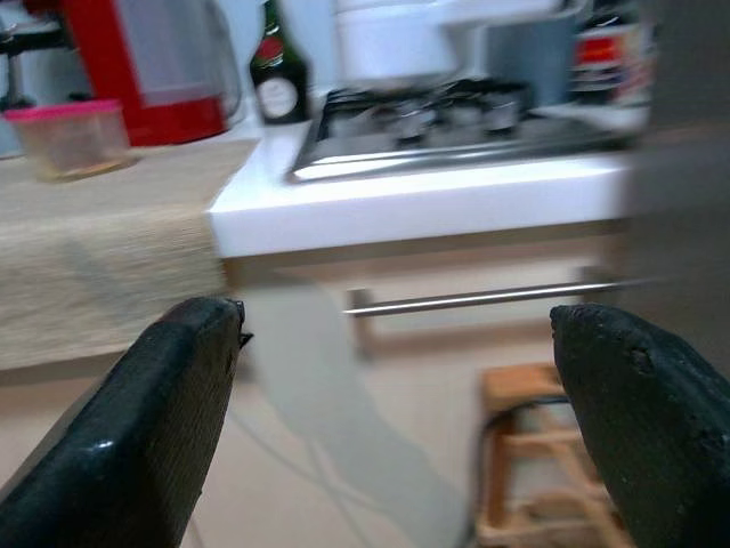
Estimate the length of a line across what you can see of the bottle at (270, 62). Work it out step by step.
Physical size ~ 8.2 cm
Edge pixels: (251, 62), (305, 62)
Size in pixels = 305 - 251 = 54 px
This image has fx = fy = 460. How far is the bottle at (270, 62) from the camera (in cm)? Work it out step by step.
Distance = focal length * physical size / size in pixels = 460 * 8.2 / 54 = 69.9 cm
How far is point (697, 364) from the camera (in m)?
0.068
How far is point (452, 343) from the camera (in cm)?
37.2
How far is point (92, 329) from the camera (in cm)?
32.6
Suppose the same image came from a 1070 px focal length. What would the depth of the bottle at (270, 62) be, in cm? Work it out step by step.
Distance = focal length * physical size / size in pixels = 1070 * 8.2 / 54 = 162.5 cm
